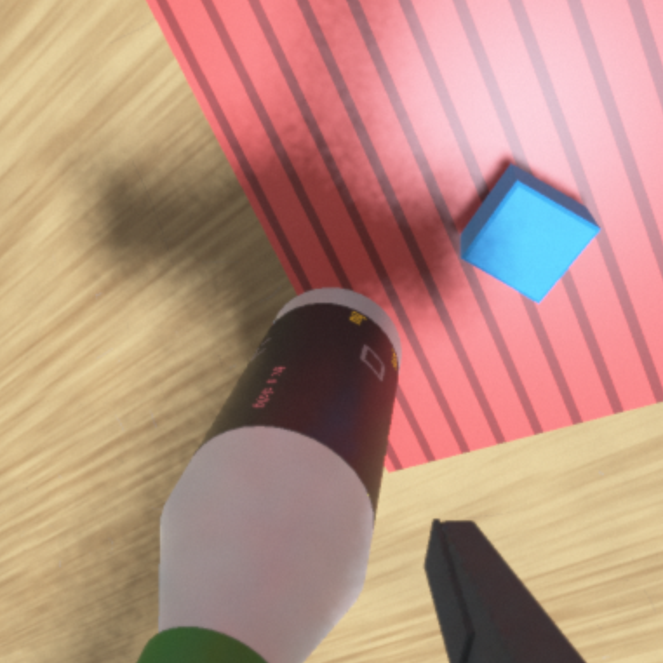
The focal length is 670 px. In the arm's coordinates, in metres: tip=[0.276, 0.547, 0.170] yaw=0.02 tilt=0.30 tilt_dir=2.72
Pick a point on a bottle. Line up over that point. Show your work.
Bottle: at (263, 545)
Spot straight below the gripper: (308, 267)
Offset right in the picture: about 0.016 m, after correcting for the viewing angle (in raw pixels, the point is left of the landing spot)
Offset up in the picture: about -0.014 m
Picture right, in the arm's axes = (cos(yaw), sin(yaw)) = (cos(0.02), sin(0.02)) = (1.000, 0.020)
Picture up, in the arm's axes = (-sin(yaw), cos(yaw)) = (-0.020, 1.000)
Move = offset right * picture right + offset up * picture up = 0.016 * (1.000, 0.020) + (-0.014) * (-0.020, 1.000) = (0.016, -0.014) m
Target = tip + move = (0.276, 0.547) + (0.016, -0.014) = (0.292, 0.533) m
Length of the move = sqrt(0.016^2 + (-0.014)^2) = 0.021 m
Already lined up (within 0.02 m)? 0.021 >= 0.02, so no
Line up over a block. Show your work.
Block: at (528, 234)
Spot straight below the gripper: (308, 267)
Offset right in the picture: about 0.071 m
Offset up in the picture: about 0.027 m
Picture right, in the arm's axes = (cos(yaw), sin(yaw)) = (cos(0.02), sin(0.02)) = (1.000, 0.020)
Picture up, in the arm's axes = (-sin(yaw), cos(yaw)) = (-0.020, 1.000)
Move = offset right * picture right + offset up * picture up = 0.071 * (1.000, 0.020) + 0.027 * (-0.020, 1.000) = (0.070, 0.028) m
Target = tip + move = (0.276, 0.547) + (0.070, 0.028) = (0.346, 0.575) m
Length of the move = sqrt(0.070^2 + 0.028^2) = 0.075 m
Already lined up (within 0.02 m)? 0.075 >= 0.02, so no
